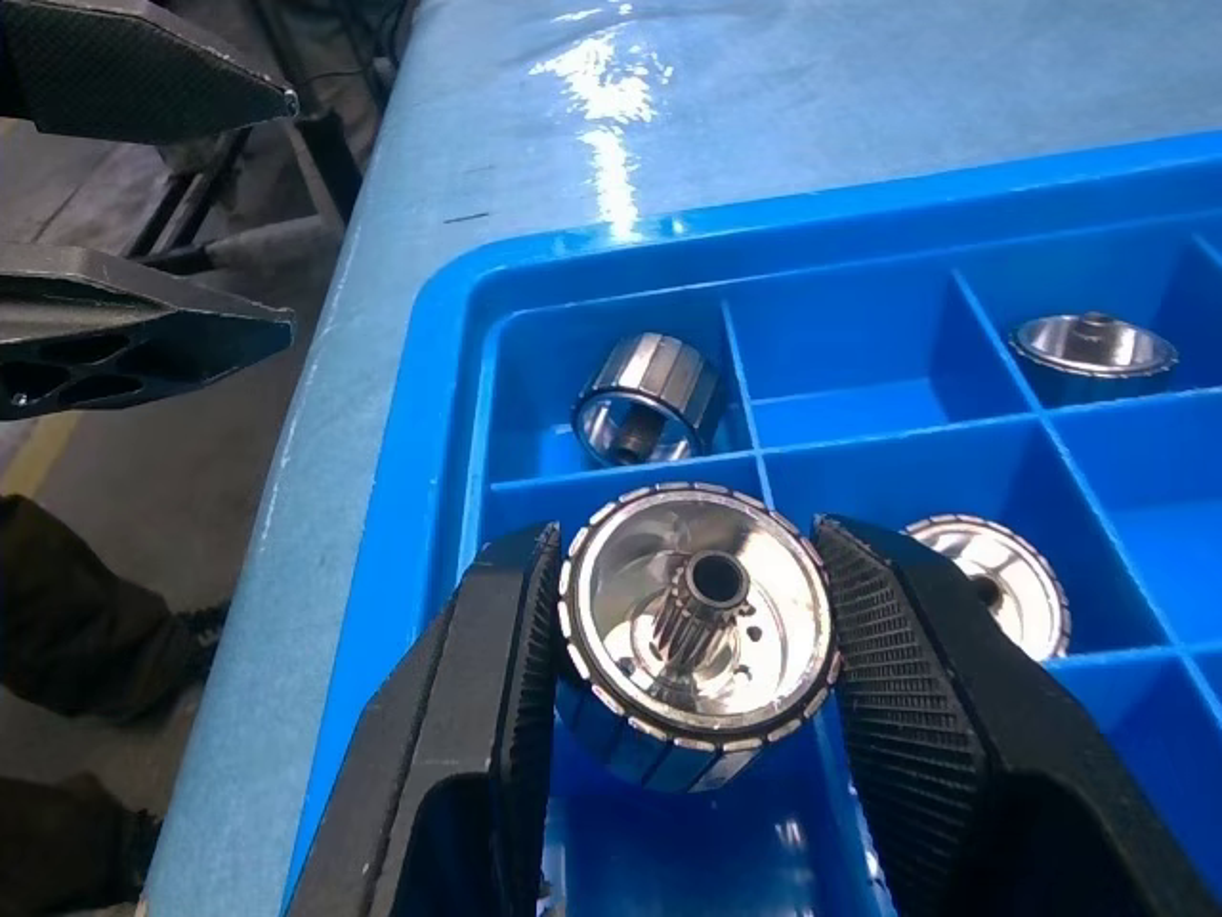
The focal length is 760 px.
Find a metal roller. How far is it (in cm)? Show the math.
Location: (694, 591)
Endpoints: (695, 790), (701, 484)
Span in the image = √((701 - 695)² + (790 - 484)²) = 306 px
Real span ≈ 3.7 cm
Distance from the camera = focal length · real span / span in the image = 760 · 3.7 / 306 = 9.2 cm
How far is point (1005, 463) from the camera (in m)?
0.153
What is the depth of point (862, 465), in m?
0.151
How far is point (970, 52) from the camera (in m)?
0.350
